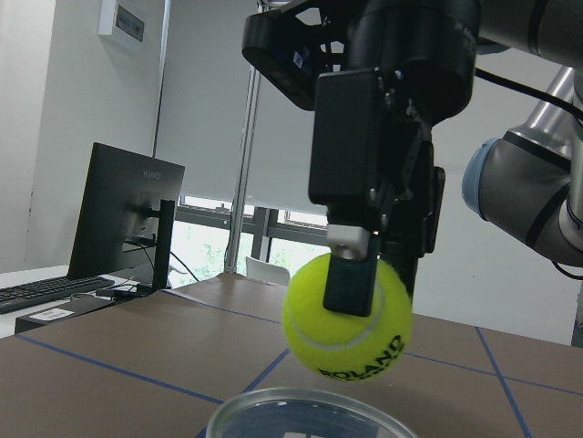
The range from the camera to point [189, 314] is 93.1 cm.
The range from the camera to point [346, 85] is 19.7 cm.
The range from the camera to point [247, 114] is 140.5 cm.
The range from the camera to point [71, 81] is 218.5 cm.
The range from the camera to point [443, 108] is 25.6 cm.
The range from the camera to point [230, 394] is 60.0 cm.
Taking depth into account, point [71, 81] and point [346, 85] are 239.6 cm apart.
